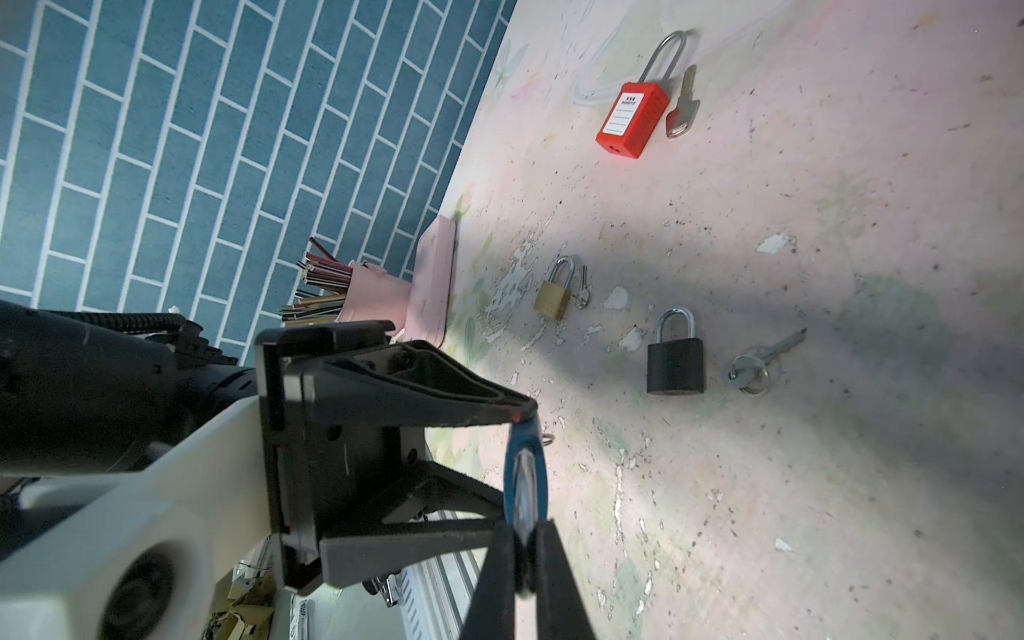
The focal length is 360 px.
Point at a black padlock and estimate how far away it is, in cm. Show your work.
Location: (673, 358)
Edges: (676, 307), (676, 394)
Apparent size = 394 - 307 = 87 px
Actual size: about 5.4 cm
Distance from the camera = focal length * actual size / apparent size = 360 * 5.4 / 87 = 22.3 cm
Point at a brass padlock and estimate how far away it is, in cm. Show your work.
Location: (552, 296)
Edges: (546, 316), (568, 257)
Apparent size = sqrt((568 - 546)^2 + (316 - 257)^2) = 63 px
Actual size: about 5.5 cm
Distance from the camera = focal length * actual size / apparent size = 360 * 5.5 / 63 = 31.4 cm
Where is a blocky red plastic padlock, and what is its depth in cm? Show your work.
Location: (641, 103)
Edges: (630, 82), (668, 104)
Apparent size = sqrt((668 - 630)^2 + (104 - 82)^2) = 44 px
Actual size: about 3.5 cm
Distance from the camera = focal length * actual size / apparent size = 360 * 3.5 / 44 = 28.6 cm
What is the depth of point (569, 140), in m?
0.37
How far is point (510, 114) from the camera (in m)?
0.51
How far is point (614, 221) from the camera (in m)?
0.29
